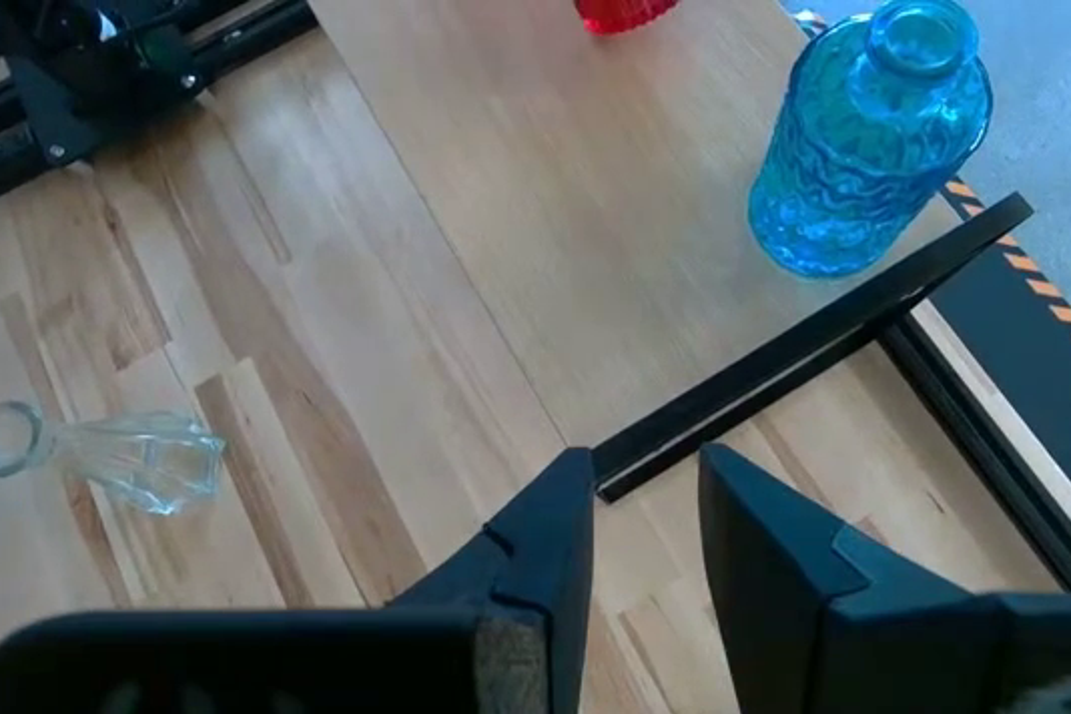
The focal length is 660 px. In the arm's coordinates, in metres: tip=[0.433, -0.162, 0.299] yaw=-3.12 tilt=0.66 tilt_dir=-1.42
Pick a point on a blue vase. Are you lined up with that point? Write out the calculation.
Blue vase: pixel (885, 109)
Where the gripper would land, going straight down: (651, 536)
Error right in the picture ≈ 0.072 m
Error up in the picture ≈ 0.112 m
Picture right, in the arm's axes = (cos(yaw), sin(yaw)) = (cos(-3.12), sin(-3.12)) = (-1.000, -0.022)
Picture up, in the arm's axes = (-sin(yaw), cos(yaw)) = (0.022, -1.000)
Move = error right * picture right + error up * picture up = 0.072 * (-1.000, -0.022) + 0.112 * (0.022, -1.000) = (-0.070, -0.114) m
New position = tip + move = (0.433, -0.162) + (-0.070, -0.114) = (0.363, -0.276) m
Distance to move = sqrt((-0.070)^2 + (-0.114)^2) = 0.134 m
Lined up (within 0.02 m)? 0.134 >= 0.02, so no
